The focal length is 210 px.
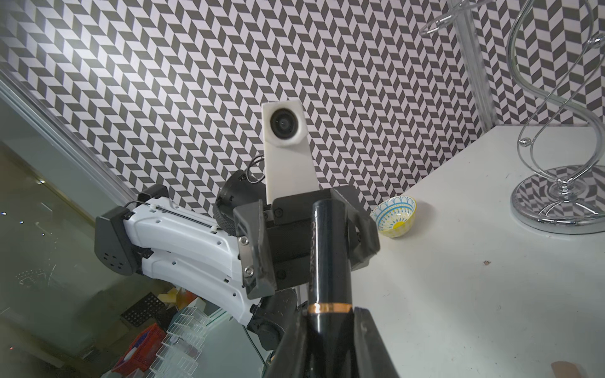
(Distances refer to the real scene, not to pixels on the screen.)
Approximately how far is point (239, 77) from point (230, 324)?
631 mm

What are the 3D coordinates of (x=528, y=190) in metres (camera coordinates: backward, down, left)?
(-0.402, -0.015, -0.399)

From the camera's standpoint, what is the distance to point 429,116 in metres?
0.64

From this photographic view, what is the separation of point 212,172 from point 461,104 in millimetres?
761

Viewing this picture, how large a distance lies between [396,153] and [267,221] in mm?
580

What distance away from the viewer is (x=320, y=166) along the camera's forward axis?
63.2 centimetres

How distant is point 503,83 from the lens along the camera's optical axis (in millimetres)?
577

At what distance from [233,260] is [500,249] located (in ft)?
1.43

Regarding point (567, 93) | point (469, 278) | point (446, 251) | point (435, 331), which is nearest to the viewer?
point (435, 331)

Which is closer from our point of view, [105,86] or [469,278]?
[469,278]

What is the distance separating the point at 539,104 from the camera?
1.725 feet

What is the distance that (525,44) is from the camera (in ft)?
1.58

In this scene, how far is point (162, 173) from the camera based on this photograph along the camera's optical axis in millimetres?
560

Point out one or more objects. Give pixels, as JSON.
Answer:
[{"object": "lipstick", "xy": [328, 254]}]

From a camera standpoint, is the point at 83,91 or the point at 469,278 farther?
the point at 83,91

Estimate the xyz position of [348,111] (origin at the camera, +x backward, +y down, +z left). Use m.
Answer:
(-0.592, -0.227, -0.084)

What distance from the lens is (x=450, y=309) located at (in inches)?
13.13

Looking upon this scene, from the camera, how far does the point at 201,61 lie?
483mm
